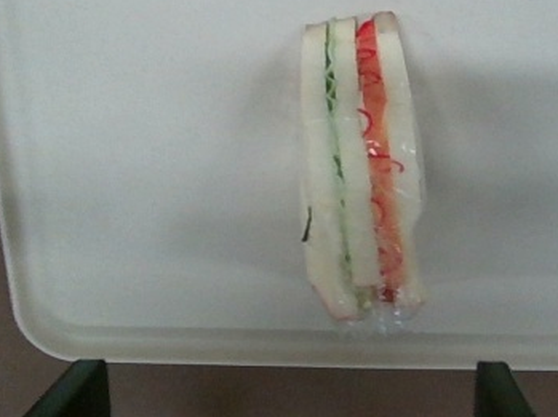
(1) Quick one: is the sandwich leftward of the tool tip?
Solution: no
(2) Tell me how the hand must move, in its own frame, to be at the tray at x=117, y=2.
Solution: left by 10.0 cm / up by 11.0 cm / forward by 16.7 cm
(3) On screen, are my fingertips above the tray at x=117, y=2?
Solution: no
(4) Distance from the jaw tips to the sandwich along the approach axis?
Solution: 12.5 cm
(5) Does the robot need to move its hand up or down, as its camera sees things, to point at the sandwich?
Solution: up
